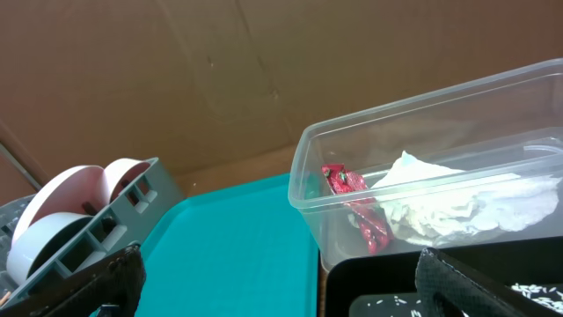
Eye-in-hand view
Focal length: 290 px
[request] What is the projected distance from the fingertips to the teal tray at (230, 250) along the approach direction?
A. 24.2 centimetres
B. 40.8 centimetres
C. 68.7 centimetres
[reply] A
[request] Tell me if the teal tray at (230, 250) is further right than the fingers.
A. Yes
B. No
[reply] B
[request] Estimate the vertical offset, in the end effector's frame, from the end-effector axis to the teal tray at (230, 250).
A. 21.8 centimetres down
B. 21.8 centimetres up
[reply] A
